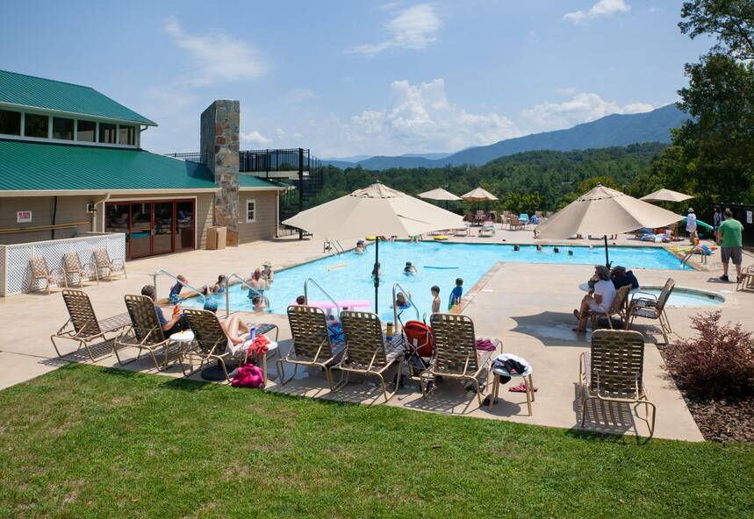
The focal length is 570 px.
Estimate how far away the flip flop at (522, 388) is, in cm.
684.8
